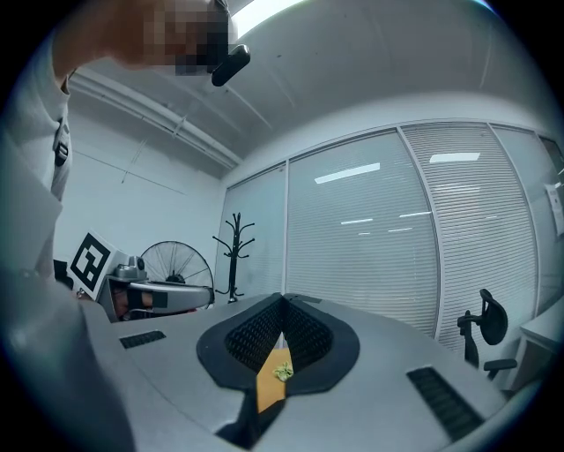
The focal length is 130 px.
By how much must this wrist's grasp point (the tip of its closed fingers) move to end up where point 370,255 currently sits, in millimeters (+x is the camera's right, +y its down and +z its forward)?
(545, 128, 629)

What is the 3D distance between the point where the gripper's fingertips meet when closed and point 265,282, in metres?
1.116

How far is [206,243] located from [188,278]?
2.082ft

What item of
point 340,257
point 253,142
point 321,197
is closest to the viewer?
point 340,257

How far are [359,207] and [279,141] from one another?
120.9cm

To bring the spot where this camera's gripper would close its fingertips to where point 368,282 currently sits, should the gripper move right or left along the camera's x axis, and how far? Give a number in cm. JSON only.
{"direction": "right", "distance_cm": 52.5}

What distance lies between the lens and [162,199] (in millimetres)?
1233

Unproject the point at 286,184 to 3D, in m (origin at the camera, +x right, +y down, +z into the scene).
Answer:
(0.024, -0.404, 1.231)

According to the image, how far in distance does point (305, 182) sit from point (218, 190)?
1.452 meters

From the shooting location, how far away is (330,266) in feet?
2.827

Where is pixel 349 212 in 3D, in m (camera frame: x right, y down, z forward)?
(0.456, -0.099, 0.872)

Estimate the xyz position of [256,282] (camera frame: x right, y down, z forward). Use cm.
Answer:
(-25.5, 51.8, 117.2)

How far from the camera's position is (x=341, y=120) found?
104.2 cm

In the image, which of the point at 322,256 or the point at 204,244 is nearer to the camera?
the point at 322,256

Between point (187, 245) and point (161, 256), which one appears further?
point (187, 245)

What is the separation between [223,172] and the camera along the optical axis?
1997mm

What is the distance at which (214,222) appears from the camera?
1.748 meters

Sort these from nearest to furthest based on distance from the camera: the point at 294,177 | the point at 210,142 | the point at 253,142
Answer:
1. the point at 294,177
2. the point at 210,142
3. the point at 253,142

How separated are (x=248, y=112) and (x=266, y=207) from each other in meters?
1.669

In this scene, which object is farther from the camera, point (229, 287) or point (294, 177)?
point (294, 177)

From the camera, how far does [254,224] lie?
125.8cm

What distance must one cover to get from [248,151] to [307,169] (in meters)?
1.105

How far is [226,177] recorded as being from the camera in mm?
1887

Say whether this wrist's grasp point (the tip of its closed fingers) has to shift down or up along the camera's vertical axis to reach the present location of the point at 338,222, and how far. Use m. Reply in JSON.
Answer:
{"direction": "up", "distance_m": 0.078}

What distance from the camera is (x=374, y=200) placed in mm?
789

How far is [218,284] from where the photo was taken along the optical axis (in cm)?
146.9

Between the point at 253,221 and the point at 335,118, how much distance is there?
4.488 ft
